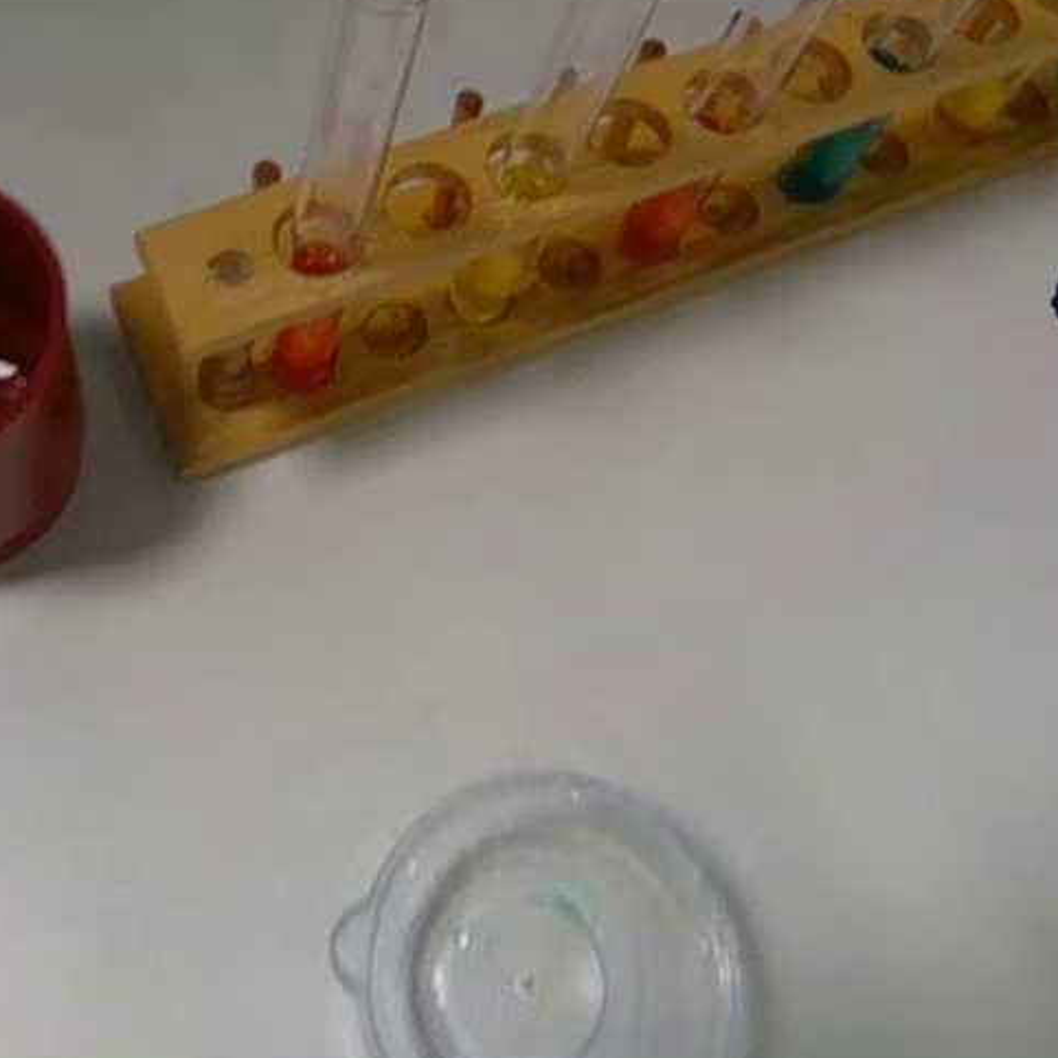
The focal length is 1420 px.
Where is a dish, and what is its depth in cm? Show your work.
Location: (547, 964)
Endpoints: (334, 926), (749, 926)
Span in pixels = 749 - 334 = 415 px
Real span ~ 10.8 cm
Distance = focal length * real span / span in pixels = 1420 * 10.8 / 415 = 37.0 cm
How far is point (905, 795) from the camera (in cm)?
38.8
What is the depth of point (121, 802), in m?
0.370
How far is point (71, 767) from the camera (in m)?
0.373
